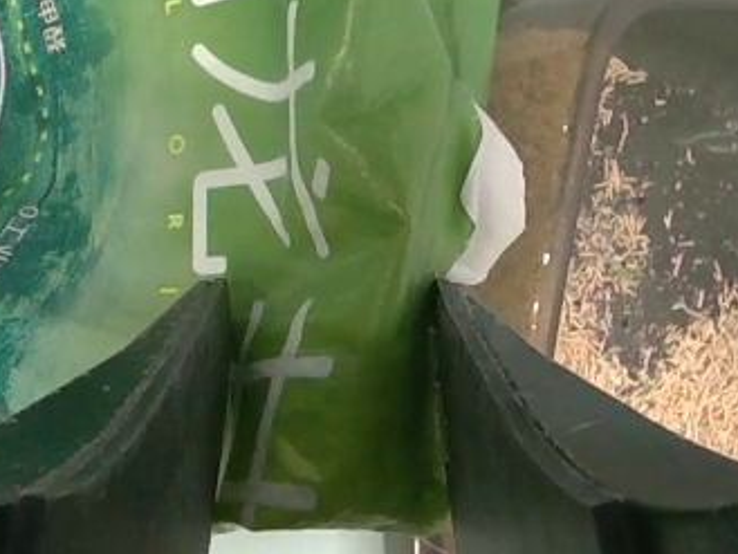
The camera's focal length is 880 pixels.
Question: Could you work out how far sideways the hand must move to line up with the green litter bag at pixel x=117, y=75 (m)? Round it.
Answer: 0.04 metres left.

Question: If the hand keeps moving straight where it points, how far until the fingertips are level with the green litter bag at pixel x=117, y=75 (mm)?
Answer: 45 millimetres.

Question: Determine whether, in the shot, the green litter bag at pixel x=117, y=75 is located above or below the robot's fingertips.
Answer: Above.

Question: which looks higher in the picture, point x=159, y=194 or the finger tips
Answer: Point x=159, y=194.

